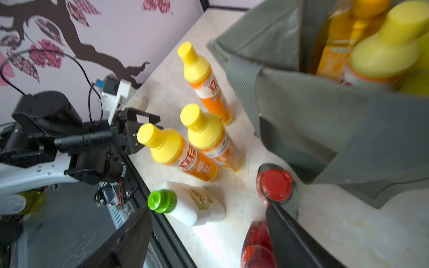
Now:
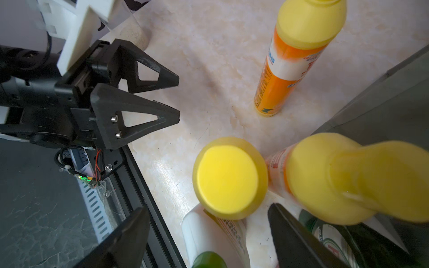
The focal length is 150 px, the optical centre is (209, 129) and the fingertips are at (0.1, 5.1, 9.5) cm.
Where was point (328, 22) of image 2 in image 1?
[199, 68]
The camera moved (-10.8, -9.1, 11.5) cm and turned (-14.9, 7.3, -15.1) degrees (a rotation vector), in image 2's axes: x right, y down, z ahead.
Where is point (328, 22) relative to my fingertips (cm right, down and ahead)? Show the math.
In image 1: (199, 68)
Lens distortion: small
With the camera's turn undone = (199, 68) rotated by (14.9, -7.3, 15.1) degrees = (201, 12)
Disparity in x = 201 - 328 = -127 px
Pixels from centre = 201 - 209 = -8 px
Depth = (focal length × move right - pixels from centre × move ahead) / disparity = (150 × (-10.8) - (-8) × 11.5) / (-127) = (-1620 - (-92)) / (-127) = -1528 / (-127) = 12.0 cm
Right of the camera ≈ 9.6 cm
Down from the camera ≈ -8.0 cm
From the fingertips = (right, down, depth) - fingertips = (9.6, -8.0, 12.0) - (0.1, 5.1, 9.5) = (9.5, -13.1, 2.5) cm
If I closed now, would that point be between the fingertips? no
